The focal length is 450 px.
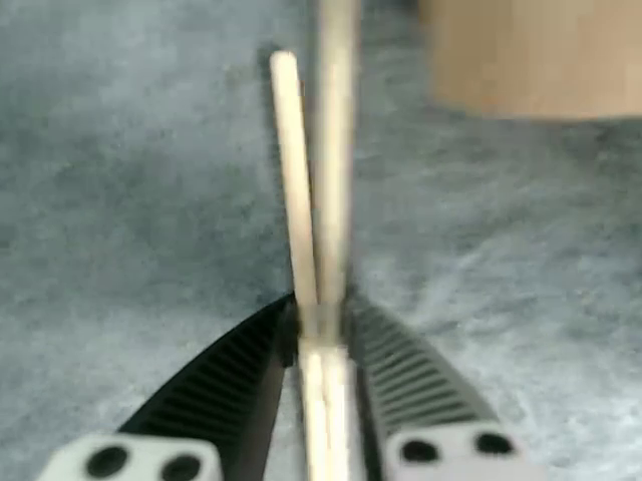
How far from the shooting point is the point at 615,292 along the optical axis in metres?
0.10

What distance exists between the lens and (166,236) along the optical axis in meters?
0.10

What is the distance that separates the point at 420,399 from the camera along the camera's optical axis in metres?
0.09

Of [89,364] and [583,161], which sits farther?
[89,364]

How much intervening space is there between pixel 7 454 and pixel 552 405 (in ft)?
0.51

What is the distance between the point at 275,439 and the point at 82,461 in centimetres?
6.5

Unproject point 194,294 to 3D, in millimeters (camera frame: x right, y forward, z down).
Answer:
(-31, 109, 13)

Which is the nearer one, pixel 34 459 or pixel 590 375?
pixel 590 375

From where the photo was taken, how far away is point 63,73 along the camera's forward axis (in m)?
0.09

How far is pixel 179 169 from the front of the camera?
3.81 inches

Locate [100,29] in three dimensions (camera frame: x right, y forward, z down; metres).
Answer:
(-0.042, 0.086, -0.040)

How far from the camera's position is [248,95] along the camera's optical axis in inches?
3.54

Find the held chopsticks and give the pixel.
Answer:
(299,180)

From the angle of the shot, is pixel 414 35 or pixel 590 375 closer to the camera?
pixel 414 35

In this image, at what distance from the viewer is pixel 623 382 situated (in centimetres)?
11.5

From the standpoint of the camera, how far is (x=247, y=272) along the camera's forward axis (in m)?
0.11

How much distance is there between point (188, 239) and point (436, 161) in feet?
0.19
